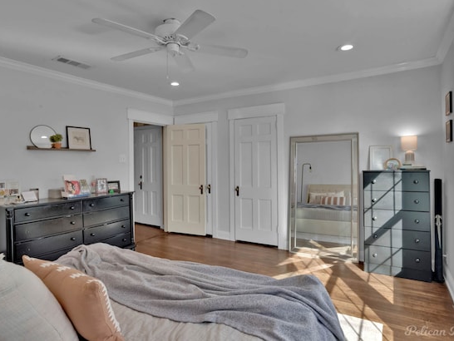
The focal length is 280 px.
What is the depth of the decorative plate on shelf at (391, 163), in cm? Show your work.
Edge pixels: (383, 163), (401, 164)
Real span ≈ 22.7 cm
Span in the image = sqrt((401 - 383)^2 + (164 - 163)^2) = 18 px
Distance from the camera = focal length * real span / span in the image = 280 * 22.7 / 18 = 353.1 cm
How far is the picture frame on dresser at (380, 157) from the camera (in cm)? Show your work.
Edge pixels: (380, 145), (380, 170)
Real span ≈ 32.3 cm
Span in the image = 170 - 145 = 25 px
Distance from the camera = focal length * real span / span in the image = 280 * 32.3 / 25 = 361.8 cm
